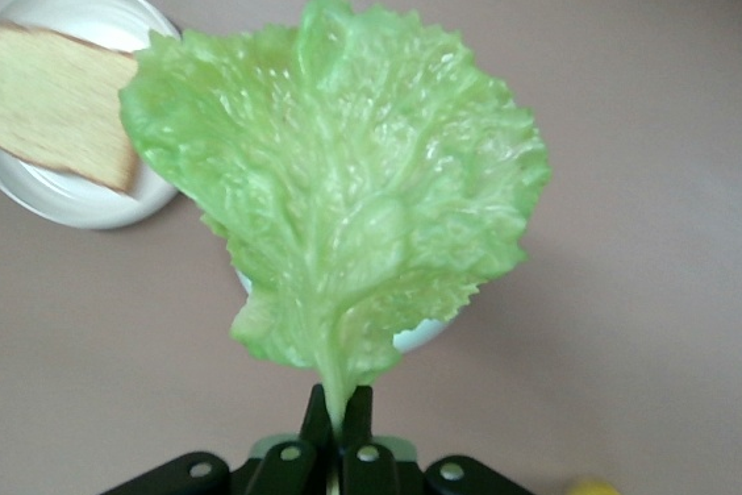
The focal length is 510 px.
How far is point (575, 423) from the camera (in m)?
0.460
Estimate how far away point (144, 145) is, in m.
0.131
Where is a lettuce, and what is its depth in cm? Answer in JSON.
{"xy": [367, 173], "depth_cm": 13.5}
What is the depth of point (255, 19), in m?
0.420
